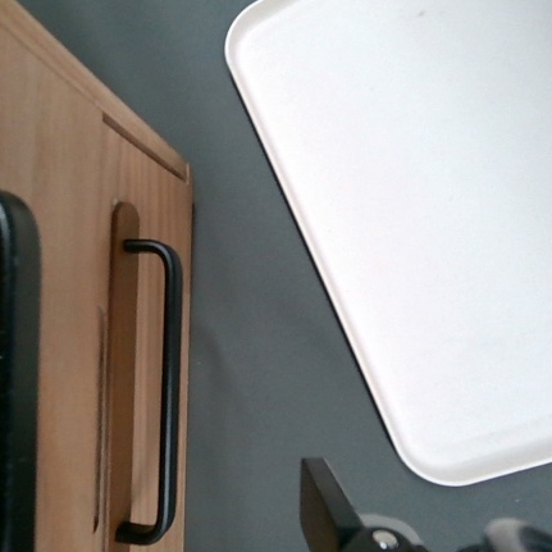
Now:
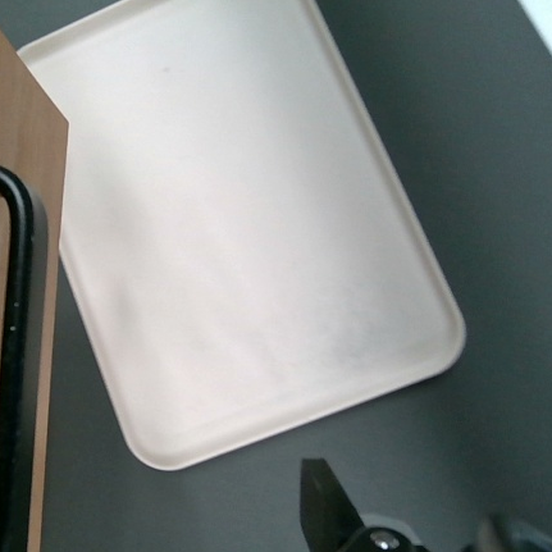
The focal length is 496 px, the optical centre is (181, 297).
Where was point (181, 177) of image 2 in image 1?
[449, 141]
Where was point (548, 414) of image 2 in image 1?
out of view
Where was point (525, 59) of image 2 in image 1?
out of view
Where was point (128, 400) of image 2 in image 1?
[394, 404]
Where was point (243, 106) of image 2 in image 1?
[533, 45]
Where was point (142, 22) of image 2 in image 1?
out of view
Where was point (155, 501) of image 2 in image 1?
[432, 519]
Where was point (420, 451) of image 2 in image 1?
out of view
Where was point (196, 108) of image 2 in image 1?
[465, 55]
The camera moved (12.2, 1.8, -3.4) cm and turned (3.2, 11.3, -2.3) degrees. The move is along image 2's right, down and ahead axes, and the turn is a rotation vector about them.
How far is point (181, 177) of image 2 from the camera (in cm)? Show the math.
Same point in image 1: (449, 141)
Lens distortion: small
Without the rotation = (449, 141) rotated by (-3.2, -11.3, 2.3) degrees = (335, 190)
Shift in x = 335 − 181 = 154 px
Pixels from centre = 335 − 181 = 154 px
Depth = (focal length × move right − pixels from centre × move ahead) ÷ shift = (496 × 12.2 − 154 × (-3.4)) ÷ 154 = (6051.2 − (-523.6)) ÷ 154 = 6574.8 ÷ 154 = 42.7 cm
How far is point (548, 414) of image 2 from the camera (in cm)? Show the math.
Same point in image 1: out of view, so can't triangulate
Depth ≈ 36.5 cm
